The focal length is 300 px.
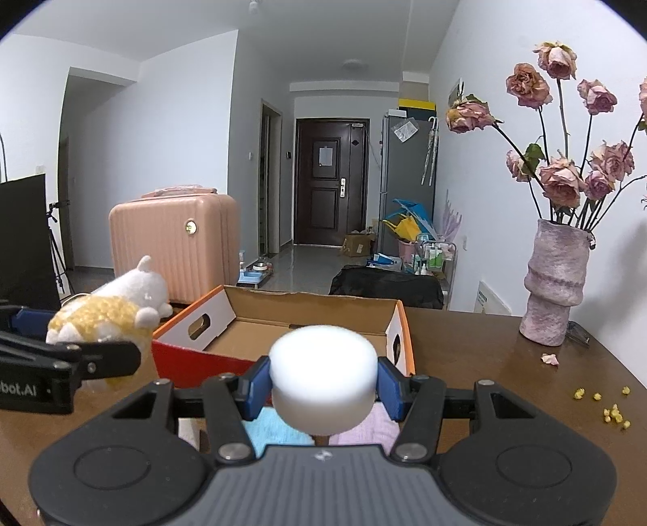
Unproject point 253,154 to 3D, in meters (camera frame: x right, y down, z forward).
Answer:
(-0.798, -1.545, 3.063)

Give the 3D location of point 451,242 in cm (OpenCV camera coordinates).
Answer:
(85.8, -33.6, 189.0)

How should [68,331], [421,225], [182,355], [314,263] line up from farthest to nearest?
[314,263] → [421,225] → [182,355] → [68,331]

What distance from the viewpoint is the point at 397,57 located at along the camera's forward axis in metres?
2.643

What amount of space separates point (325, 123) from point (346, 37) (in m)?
1.924

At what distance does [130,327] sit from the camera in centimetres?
13.9

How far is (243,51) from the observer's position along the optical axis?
7.404 ft

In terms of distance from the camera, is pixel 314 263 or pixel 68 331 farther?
pixel 314 263

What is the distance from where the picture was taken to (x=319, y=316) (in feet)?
1.732

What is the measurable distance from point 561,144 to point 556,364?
2.328 ft

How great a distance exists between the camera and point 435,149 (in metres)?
2.584

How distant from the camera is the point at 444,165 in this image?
2.343 m

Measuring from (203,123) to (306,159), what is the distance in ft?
7.462

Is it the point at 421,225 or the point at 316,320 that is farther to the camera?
the point at 421,225

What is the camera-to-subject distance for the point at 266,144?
3525 millimetres

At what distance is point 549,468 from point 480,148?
1829mm

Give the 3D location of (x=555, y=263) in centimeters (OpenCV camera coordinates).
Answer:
(41.7, -5.2, 42.5)

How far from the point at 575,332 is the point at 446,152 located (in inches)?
87.99

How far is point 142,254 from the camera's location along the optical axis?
1.858 feet

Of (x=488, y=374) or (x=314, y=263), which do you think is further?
(x=314, y=263)

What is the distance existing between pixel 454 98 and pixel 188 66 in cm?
255.8

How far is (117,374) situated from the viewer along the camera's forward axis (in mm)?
123

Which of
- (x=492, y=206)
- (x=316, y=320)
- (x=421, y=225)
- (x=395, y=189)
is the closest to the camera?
(x=316, y=320)
